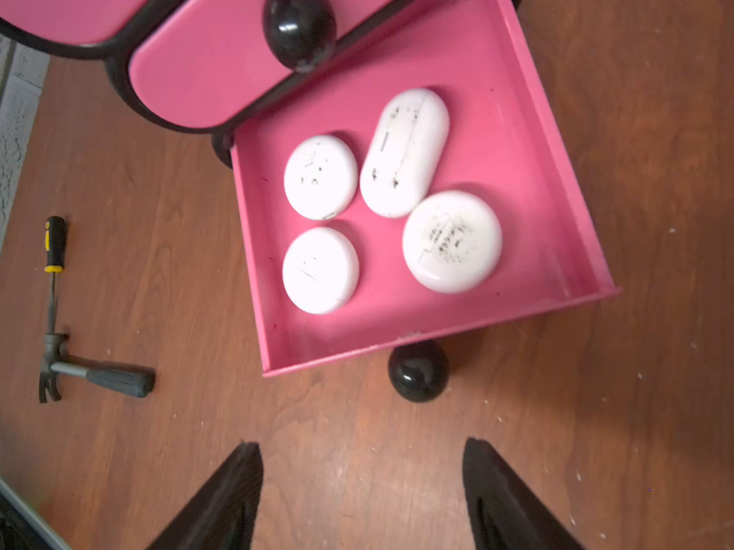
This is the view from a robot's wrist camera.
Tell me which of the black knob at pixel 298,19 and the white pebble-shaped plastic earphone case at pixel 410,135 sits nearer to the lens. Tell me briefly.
Going with the black knob.
